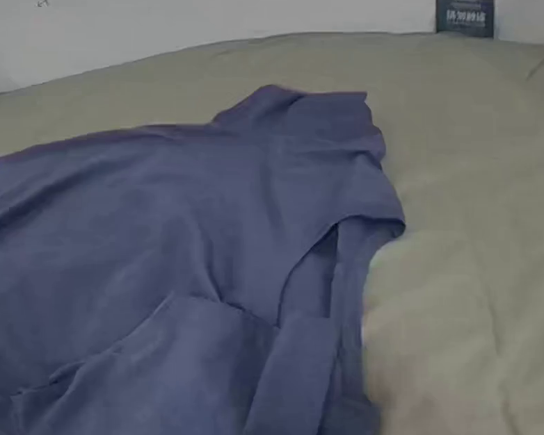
Query: Please report the distance between the lens and the point at x=286, y=292. No need to be exact. Don't use digits.
Result: twenty-eight centimetres
Query: Please report the distance between the lens and the point at x=168, y=115. No need to be exact. Don't use digits.
Result: sixty centimetres
Query: Please report the distance between the lens and the point at x=280, y=269. No need to be exact. Don't use digits.
Result: thirty centimetres
Query: Please report the distance between the lens and the point at x=183, y=60. No need to be exact. Don't use digits.
Result: ninety-four centimetres
Query: Please report the distance between the lens and the point at x=156, y=279. No need to be exact. Don't use digits.
Result: thirty centimetres
Query: Please report the distance between the lens and the point at x=316, y=272. No need to be exact. Don't use digits.
Result: twenty-nine centimetres
Query: Not the pixel distance, the real one: how far is the point at x=286, y=292 from the point at x=156, y=279? No need to be exact. Don't use digits.
Result: ten centimetres
Query: Camera-to-point at x=44, y=107 range? No need to be exact. Don't use digits.
Result: eighty-five centimetres
